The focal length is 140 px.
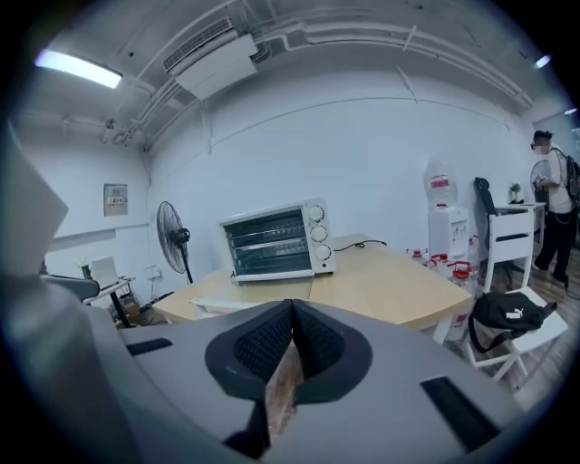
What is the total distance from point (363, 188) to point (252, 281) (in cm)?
119.9

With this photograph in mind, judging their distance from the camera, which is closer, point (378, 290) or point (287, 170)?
point (378, 290)

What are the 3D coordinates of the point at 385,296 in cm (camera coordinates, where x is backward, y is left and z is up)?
(-27.6, -22.5, -15.5)

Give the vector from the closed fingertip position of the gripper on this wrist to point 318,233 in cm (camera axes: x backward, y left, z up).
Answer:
(-31.7, -8.9, 5.0)

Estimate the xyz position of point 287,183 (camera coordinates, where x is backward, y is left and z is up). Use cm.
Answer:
(-131.0, 4.5, 48.6)

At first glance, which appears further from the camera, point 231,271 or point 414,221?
point 414,221

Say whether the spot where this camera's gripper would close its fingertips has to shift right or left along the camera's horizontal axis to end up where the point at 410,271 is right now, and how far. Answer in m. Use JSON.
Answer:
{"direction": "right", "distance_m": 0.381}

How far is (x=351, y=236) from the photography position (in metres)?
1.07

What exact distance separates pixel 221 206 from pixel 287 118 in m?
1.25

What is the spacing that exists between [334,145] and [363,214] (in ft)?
2.35

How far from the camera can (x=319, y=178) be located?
4.046ft

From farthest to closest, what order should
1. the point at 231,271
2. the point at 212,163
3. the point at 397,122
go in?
the point at 212,163
the point at 397,122
the point at 231,271

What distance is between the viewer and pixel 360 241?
0.87 m

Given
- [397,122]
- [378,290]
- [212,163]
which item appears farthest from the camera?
[212,163]

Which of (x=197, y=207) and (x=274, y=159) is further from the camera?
(x=197, y=207)

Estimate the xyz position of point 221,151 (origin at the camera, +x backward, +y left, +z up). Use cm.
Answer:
(-145.1, 88.0, 100.6)

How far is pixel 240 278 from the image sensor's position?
522 millimetres

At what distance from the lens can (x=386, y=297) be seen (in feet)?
0.89

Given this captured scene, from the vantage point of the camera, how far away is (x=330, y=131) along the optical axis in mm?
1152

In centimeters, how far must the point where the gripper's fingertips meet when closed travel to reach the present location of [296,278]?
40.8

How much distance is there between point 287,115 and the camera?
4.020 ft

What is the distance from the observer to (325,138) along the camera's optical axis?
3.841 ft

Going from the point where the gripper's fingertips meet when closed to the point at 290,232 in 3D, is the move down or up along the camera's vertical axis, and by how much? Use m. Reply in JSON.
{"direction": "up", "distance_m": 0.053}

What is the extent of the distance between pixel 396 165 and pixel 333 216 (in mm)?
811

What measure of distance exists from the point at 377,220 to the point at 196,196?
2183 millimetres

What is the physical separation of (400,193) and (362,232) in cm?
52.9

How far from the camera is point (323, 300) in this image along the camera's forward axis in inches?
13.03
